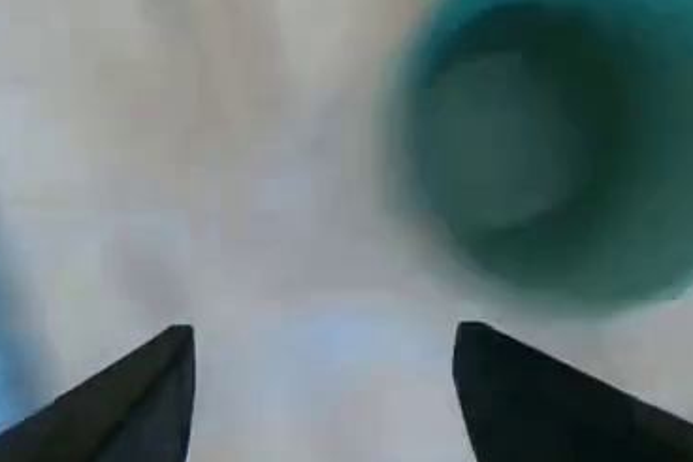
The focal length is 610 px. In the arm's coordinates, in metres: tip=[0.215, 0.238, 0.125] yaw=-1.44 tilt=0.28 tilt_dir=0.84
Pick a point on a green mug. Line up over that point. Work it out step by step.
Green mug: at (592, 146)
Going straight down, the gripper lands at: (370, 247)
Offset right in the image ~ 0.080 m
Offset up in the image ~ 0.039 m
Image right, in the arm's axes = (cos(yaw), sin(yaw)) = (cos(-1.44), sin(-1.44)) = (0.130, -0.991)
Image up, in the arm's axes = (-sin(yaw), cos(yaw)) = (0.991, 0.130)
Move = offset right * image right + offset up * image up = 0.080 * (0.130, -0.991) + 0.039 * (0.991, 0.130) = (0.049, -0.074) m
New position = tip + move = (0.215, 0.238) + (0.049, -0.074) = (0.264, 0.164) m
Length of the move = sqrt(0.049**2 + (-0.074)**2) = 0.089 m
Lined up before the move (within 0.02 m)? 0.089 >= 0.02, so no
